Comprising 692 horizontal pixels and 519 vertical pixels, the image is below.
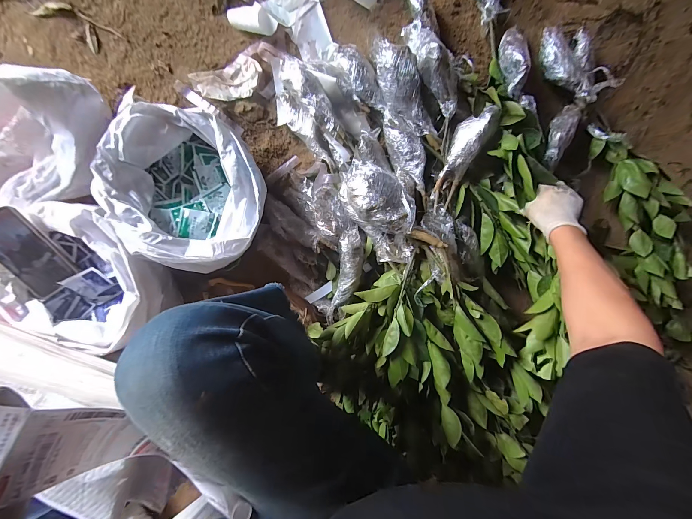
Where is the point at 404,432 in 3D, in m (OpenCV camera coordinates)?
(0.113, 0.336, 0.564)

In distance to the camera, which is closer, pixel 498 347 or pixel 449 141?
pixel 498 347

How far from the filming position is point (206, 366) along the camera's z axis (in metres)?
0.252

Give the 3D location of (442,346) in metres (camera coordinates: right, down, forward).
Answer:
(0.191, 0.173, 0.575)

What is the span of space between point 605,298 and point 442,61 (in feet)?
1.514

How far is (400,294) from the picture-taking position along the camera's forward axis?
1.918ft

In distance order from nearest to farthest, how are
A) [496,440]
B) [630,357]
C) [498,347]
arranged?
[630,357], [498,347], [496,440]

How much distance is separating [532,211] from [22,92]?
0.860 m

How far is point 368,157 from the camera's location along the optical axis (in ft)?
2.088

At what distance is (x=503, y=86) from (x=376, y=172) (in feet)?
1.084

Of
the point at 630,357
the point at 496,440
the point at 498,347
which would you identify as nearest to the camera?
the point at 630,357

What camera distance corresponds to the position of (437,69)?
0.531m

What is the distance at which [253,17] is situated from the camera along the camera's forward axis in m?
0.616

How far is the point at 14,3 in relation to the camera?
1.930 feet

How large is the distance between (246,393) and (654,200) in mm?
847

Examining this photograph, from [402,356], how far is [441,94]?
52.3 cm

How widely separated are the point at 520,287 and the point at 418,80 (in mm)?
486

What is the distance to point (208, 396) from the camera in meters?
0.249

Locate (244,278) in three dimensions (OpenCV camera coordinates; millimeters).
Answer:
(-259, 48, 741)

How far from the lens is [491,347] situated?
0.556 m

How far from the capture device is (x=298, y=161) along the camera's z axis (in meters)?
0.679

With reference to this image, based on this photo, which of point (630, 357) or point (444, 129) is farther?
point (444, 129)

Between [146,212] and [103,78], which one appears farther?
[103,78]
